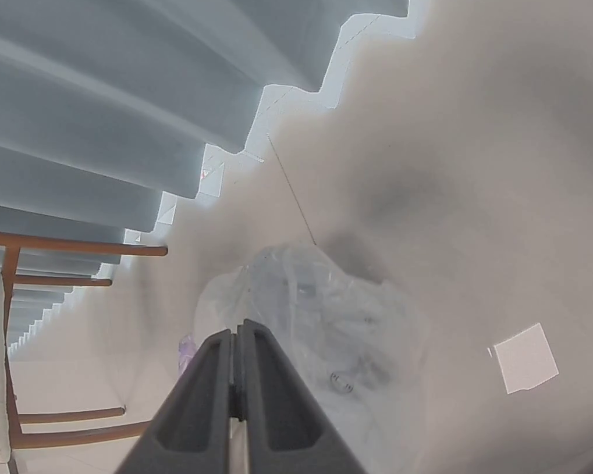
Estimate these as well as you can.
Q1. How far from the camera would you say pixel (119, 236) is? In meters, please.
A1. 0.817 m.

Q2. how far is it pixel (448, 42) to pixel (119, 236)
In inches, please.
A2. 37.7 in.

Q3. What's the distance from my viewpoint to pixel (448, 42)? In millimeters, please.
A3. 429 mm.

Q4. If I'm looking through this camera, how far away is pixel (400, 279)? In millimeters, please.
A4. 466 mm.

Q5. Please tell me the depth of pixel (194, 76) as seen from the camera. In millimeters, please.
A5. 445 mm.

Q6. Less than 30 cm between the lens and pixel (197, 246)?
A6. Nope.

